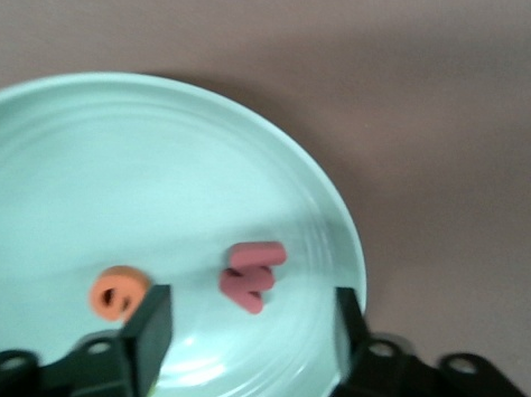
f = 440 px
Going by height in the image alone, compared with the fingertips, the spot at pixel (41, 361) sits lower.
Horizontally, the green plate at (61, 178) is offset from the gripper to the left.
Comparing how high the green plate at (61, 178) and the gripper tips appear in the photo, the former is higher.
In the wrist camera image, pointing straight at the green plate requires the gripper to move up.
